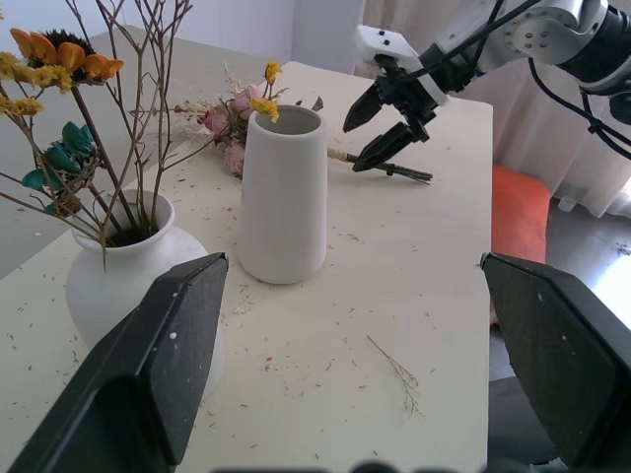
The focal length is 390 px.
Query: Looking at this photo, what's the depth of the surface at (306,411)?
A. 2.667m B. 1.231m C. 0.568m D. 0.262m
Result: D
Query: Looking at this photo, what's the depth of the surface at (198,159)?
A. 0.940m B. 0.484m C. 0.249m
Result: B
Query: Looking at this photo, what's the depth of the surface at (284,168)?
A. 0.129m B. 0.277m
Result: B
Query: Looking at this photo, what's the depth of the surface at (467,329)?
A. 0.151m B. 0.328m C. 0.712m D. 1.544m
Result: B
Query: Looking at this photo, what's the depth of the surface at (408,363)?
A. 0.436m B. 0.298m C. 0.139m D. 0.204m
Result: B
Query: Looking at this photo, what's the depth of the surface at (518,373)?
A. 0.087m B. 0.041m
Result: A
